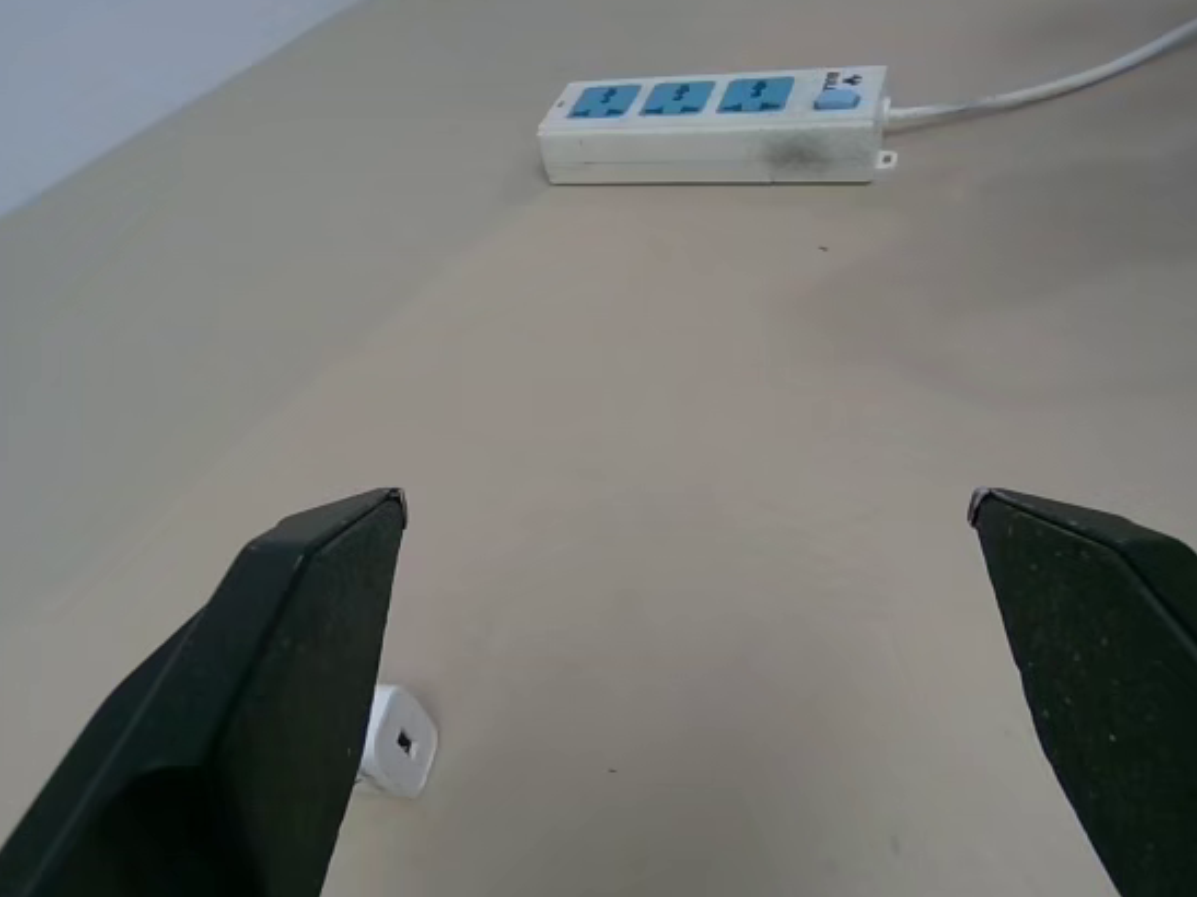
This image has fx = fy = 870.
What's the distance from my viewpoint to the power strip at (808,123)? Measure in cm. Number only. 38.4
